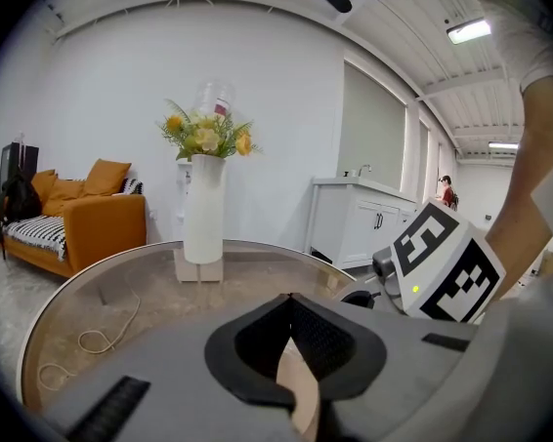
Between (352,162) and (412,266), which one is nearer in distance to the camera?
(412,266)

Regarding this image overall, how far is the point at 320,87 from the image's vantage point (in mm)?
1118

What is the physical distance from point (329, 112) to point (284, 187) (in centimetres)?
90.0

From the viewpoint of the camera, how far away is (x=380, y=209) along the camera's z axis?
38.23 inches

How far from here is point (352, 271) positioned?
123.7 cm

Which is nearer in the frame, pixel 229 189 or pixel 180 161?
pixel 180 161

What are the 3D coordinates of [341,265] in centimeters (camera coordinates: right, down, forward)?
(45.2, 31.9, 95.6)

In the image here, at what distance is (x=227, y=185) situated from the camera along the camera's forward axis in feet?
3.686

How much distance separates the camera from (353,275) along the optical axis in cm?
118.1

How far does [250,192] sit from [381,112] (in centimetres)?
209.8

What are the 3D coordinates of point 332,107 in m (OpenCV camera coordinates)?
(0.542, -1.138, 1.193)

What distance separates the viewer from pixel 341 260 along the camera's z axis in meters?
0.943

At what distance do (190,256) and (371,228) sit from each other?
1.135 metres

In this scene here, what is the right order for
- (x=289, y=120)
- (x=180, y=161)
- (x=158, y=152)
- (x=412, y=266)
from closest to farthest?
1. (x=412, y=266)
2. (x=180, y=161)
3. (x=158, y=152)
4. (x=289, y=120)

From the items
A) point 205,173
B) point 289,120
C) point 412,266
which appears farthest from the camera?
point 289,120

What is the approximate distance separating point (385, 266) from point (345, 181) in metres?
0.918

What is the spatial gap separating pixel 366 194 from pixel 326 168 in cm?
54.0

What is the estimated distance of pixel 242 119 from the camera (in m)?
1.041

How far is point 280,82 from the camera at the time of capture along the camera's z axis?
103.1cm

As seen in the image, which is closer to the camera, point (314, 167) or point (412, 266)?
point (412, 266)

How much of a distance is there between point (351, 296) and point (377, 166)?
2.055 metres

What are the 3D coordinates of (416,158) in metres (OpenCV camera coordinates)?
(2.239, -1.019, 1.682)

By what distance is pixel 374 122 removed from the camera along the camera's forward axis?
146.5cm
